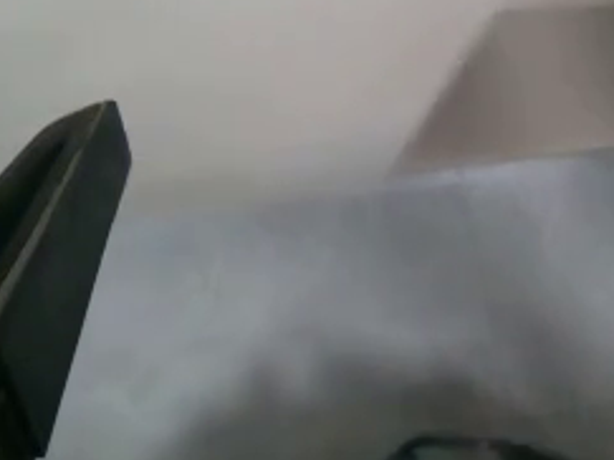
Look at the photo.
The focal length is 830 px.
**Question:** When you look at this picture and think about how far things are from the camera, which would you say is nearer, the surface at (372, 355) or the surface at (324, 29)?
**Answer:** The surface at (324, 29).

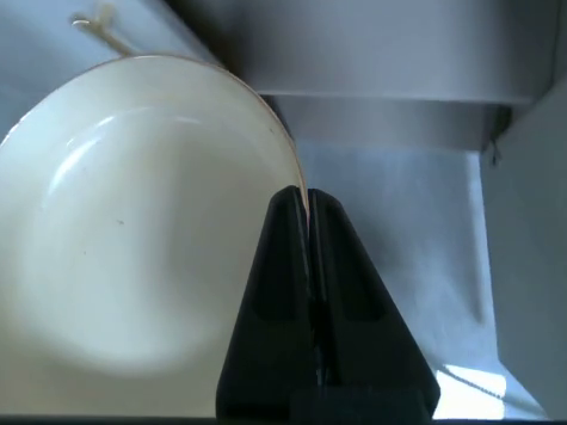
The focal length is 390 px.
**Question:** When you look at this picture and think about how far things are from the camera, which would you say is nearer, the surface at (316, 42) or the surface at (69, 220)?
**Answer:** The surface at (69, 220).

